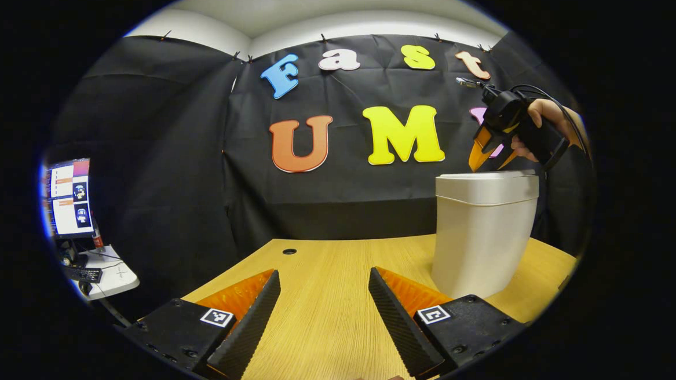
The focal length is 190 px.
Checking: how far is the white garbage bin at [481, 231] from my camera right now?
7.8 in
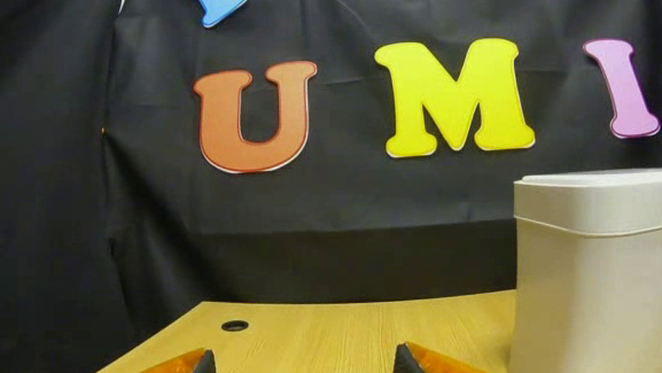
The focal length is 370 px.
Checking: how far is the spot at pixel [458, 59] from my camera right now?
28.9 in
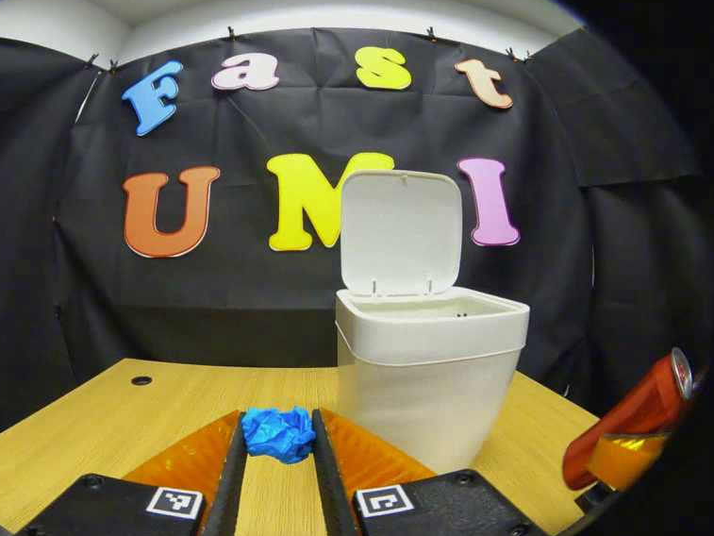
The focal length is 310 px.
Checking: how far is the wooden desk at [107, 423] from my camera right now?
11.2 in
